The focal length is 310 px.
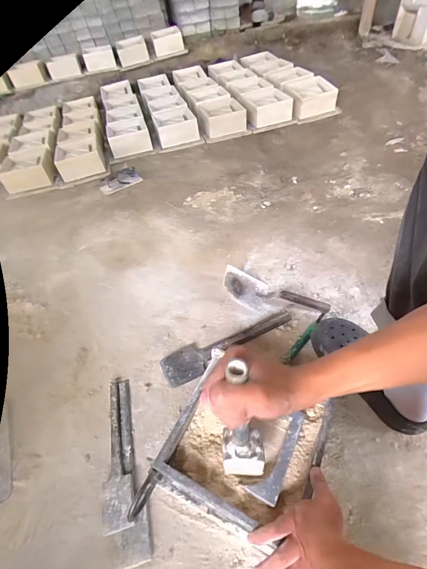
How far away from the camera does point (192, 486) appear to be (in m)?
0.455

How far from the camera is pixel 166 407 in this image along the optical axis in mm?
668

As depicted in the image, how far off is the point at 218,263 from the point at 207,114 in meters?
1.034

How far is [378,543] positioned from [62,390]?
26.88 inches

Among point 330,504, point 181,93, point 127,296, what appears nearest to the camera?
point 330,504

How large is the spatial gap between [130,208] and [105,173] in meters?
0.368

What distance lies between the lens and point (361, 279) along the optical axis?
85.7 cm

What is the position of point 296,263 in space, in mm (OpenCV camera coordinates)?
(247, -62, 916)

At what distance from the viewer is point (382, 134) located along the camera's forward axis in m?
1.528

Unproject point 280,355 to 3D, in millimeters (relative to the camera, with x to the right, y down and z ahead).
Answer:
(157, 167, 720)

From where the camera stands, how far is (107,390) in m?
0.709

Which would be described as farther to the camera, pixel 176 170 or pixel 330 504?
pixel 176 170

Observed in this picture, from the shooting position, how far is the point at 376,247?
94.7 centimetres

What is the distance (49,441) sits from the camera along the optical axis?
0.652 meters

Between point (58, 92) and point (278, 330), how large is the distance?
2028mm

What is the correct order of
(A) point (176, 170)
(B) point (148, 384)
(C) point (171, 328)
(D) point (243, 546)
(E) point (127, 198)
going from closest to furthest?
(D) point (243, 546)
(B) point (148, 384)
(C) point (171, 328)
(E) point (127, 198)
(A) point (176, 170)

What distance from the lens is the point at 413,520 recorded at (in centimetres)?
50.6

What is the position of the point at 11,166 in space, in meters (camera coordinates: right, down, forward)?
(-0.907, -0.532, 1.383)

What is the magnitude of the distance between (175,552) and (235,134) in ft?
5.179

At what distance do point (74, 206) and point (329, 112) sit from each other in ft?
4.528

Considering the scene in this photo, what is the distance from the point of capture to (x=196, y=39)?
6.168ft

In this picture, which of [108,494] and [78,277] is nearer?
[108,494]

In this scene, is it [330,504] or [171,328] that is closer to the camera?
[330,504]
